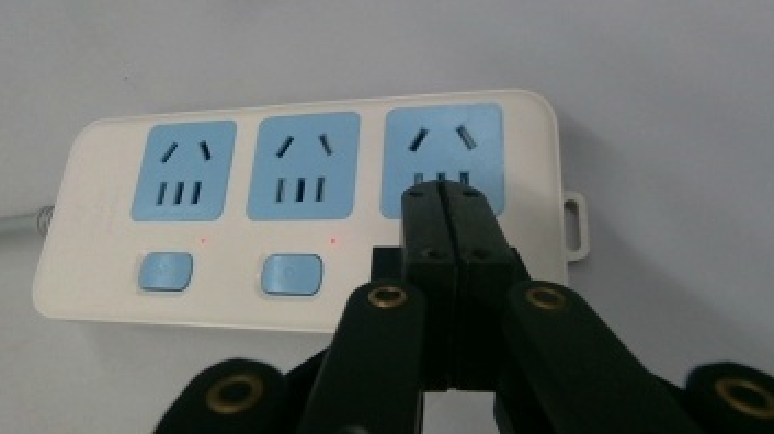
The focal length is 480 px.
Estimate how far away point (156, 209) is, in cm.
15.2
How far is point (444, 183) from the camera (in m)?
0.107
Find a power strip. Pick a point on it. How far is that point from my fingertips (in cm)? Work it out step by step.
Where the fingertips would meet: pixel (426, 220), depth ≈ 11.2 cm
Power strip: pixel (299, 209), depth ≈ 14.1 cm
Forward = object depth - fingertip depth = 14.1 - 11.2 = 2.9 cm
Right of the fingertips ≈ -3.5 cm
Down from the fingertips ≈ -0.1 cm
Straight-line distance = √(forward² + right² + down²) = √(2.9² + (-3.5)² + (-0.1)²) = 4.5 cm
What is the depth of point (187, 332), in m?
0.167
